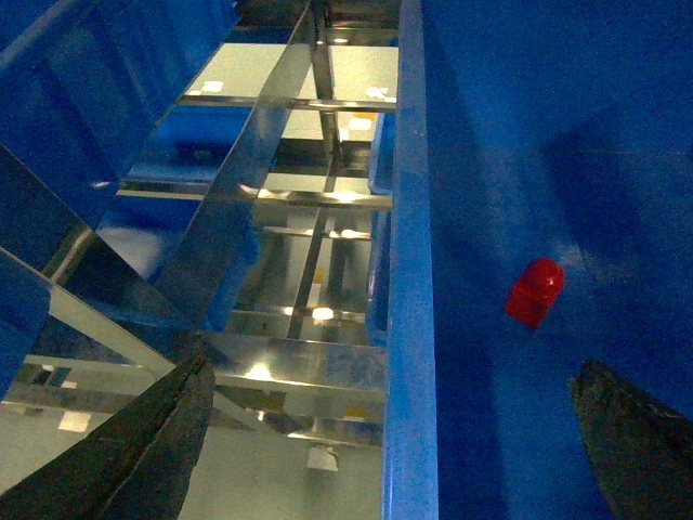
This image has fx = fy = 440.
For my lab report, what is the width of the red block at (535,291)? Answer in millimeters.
31mm

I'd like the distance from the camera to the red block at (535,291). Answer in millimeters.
331mm

